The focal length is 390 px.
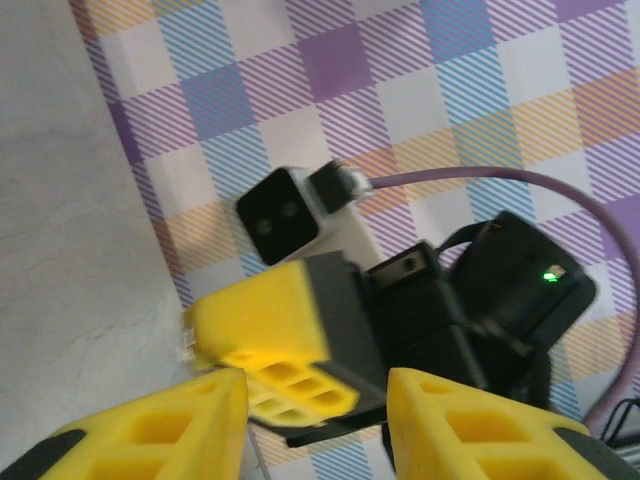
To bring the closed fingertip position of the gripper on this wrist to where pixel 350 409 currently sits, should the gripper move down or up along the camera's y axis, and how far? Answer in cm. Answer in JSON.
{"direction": "down", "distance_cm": 2.2}

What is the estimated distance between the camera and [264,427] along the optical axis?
5.78 inches

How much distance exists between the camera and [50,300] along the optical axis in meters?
0.295

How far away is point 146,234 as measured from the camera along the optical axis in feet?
1.577

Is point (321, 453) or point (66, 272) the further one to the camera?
point (321, 453)

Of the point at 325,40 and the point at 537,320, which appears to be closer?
the point at 537,320

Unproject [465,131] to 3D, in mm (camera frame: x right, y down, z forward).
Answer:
(217, -158, 561)

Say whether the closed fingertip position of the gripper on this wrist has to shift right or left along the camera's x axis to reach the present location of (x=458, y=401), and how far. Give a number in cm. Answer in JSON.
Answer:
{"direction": "right", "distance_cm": 2.6}

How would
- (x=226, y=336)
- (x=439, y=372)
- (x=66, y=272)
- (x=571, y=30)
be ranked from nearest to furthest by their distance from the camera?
1. (x=226, y=336)
2. (x=439, y=372)
3. (x=66, y=272)
4. (x=571, y=30)

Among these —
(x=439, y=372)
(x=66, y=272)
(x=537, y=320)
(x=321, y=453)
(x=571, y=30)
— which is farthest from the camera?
(x=321, y=453)

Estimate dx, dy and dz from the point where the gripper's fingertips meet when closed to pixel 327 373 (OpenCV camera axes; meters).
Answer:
(0.003, 0.005, 0.025)

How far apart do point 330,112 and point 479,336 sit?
424 millimetres

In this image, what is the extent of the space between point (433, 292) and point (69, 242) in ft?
1.030

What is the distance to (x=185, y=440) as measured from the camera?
62 mm

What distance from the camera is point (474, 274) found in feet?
0.696

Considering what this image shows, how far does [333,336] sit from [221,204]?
0.487 meters

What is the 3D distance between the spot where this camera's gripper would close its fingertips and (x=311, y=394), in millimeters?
38

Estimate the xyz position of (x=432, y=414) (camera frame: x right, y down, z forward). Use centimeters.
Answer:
(2.1, 3.0, 6.8)

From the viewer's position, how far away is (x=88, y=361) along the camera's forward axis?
0.315m

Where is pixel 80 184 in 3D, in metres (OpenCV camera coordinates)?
(-0.226, -0.055, 0.377)

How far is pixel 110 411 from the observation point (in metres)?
0.070

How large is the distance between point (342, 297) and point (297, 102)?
47.2 cm

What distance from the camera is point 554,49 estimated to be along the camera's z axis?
0.542m

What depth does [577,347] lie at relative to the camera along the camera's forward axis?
0.613 m

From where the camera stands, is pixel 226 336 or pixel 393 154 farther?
pixel 393 154

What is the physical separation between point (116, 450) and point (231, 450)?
2.7 cm

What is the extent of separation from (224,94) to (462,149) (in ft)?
1.149
